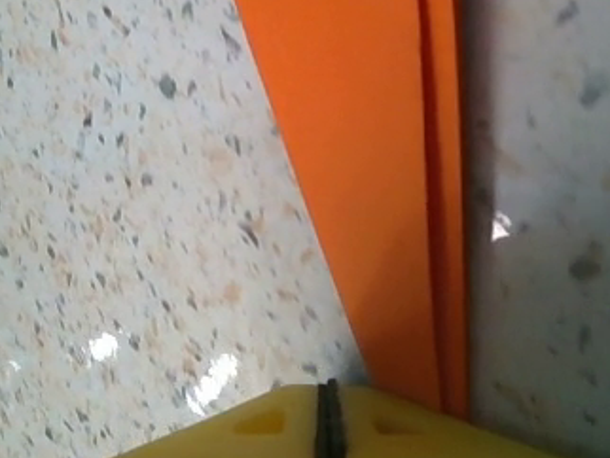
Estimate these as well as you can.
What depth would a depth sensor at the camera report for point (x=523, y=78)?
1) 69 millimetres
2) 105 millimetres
1
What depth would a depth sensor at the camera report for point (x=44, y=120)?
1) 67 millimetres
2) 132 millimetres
2
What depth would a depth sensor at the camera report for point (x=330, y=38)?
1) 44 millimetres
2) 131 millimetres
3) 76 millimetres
3
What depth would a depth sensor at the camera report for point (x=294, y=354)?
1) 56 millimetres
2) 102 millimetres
2
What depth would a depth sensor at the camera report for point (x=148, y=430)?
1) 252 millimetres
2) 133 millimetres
2
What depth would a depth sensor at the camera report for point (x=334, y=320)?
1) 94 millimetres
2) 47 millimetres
1
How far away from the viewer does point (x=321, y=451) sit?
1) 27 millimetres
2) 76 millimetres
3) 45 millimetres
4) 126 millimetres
2
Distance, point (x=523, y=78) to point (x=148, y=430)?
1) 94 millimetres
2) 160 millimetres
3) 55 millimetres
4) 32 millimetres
1
